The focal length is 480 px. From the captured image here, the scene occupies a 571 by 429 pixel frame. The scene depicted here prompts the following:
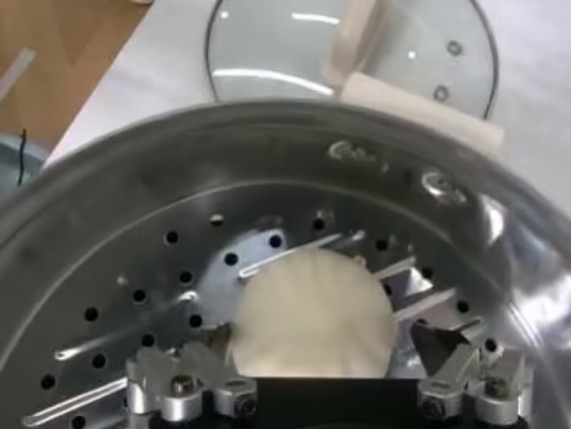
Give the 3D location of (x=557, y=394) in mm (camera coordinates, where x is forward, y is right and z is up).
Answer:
(214, 126, -83)

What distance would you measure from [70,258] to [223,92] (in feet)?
0.830

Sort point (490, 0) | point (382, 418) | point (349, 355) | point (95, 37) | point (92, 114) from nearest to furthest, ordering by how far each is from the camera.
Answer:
point (382, 418) < point (349, 355) < point (92, 114) < point (490, 0) < point (95, 37)

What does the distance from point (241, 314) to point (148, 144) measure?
0.084 meters

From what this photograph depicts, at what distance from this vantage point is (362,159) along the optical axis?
222mm

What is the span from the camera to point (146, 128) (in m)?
0.191

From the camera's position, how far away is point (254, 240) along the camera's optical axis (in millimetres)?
254

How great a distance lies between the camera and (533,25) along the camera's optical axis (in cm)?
48.2

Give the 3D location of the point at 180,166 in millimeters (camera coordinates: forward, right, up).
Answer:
(228, -50, 23)

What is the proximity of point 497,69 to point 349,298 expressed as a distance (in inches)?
14.07

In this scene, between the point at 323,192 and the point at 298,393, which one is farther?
the point at 323,192

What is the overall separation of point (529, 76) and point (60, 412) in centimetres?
47.8

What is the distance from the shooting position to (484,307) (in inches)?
9.33

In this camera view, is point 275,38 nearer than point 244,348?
No

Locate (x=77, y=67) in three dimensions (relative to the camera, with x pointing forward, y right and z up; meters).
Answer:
(1.380, -0.595, 0.420)

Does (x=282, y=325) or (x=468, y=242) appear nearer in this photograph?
(x=282, y=325)

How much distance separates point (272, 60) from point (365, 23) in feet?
0.330

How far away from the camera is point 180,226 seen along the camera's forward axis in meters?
0.255

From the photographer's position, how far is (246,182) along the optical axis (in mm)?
257

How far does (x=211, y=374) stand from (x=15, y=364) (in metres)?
0.128

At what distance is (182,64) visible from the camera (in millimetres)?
462

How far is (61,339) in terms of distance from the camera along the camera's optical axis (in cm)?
23.5

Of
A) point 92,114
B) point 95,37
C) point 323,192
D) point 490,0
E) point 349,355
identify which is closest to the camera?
point 349,355
